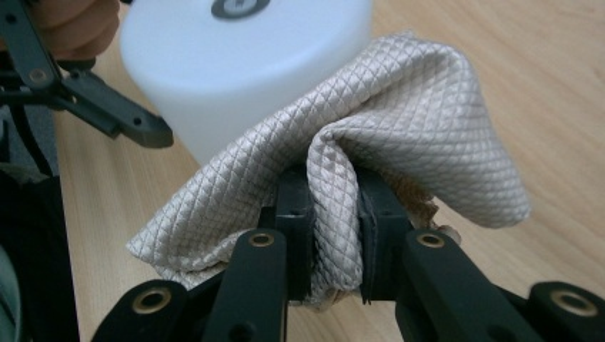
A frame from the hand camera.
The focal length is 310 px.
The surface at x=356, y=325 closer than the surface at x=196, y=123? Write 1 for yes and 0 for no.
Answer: 0
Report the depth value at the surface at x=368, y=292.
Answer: about 7.9 centimetres
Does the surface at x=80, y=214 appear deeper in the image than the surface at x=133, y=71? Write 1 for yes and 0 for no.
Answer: 1
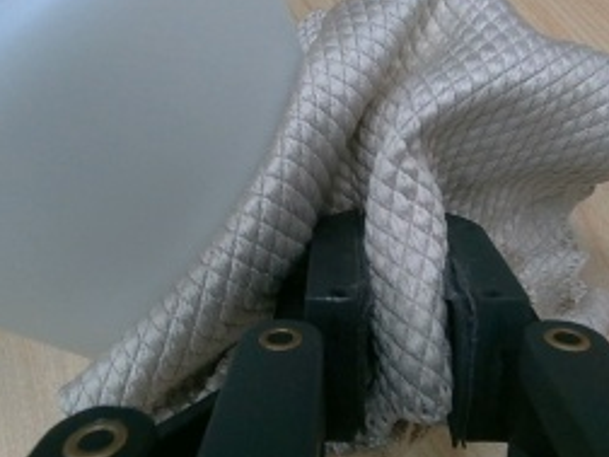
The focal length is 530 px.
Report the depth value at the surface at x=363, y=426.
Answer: about 7.8 centimetres
